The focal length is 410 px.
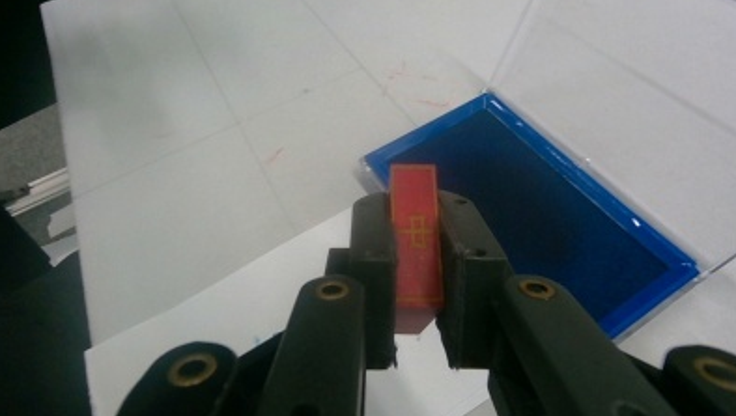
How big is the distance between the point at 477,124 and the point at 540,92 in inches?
2.25

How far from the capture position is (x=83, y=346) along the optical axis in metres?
0.206

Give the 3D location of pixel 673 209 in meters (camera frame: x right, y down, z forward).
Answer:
(0.149, 0.001, 0.195)

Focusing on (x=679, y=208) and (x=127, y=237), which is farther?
(x=127, y=237)

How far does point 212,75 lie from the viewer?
290mm

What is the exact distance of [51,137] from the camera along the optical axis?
1.268m

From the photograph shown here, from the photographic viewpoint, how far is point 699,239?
18.6 centimetres

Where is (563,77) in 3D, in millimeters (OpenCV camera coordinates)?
(118, -79, 241)

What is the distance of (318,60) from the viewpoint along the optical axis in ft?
0.941

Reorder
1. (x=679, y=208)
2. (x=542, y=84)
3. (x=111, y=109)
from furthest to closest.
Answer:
(x=111, y=109) → (x=542, y=84) → (x=679, y=208)

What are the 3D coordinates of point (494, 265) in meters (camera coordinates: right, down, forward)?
(0.023, 0.011, 0.075)

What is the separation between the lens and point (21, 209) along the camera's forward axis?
44.86 inches

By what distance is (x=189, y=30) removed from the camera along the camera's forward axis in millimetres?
323

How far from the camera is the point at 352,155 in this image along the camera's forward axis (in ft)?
0.776

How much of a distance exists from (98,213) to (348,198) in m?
0.146

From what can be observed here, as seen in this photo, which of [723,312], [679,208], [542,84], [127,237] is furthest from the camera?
[542,84]

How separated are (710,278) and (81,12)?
486 mm

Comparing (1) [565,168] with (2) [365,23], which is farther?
(2) [365,23]

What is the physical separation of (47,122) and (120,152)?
1.390 meters

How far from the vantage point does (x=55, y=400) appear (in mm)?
183

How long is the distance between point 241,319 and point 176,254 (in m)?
0.056

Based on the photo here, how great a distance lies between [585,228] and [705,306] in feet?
0.189

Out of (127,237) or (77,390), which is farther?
(127,237)
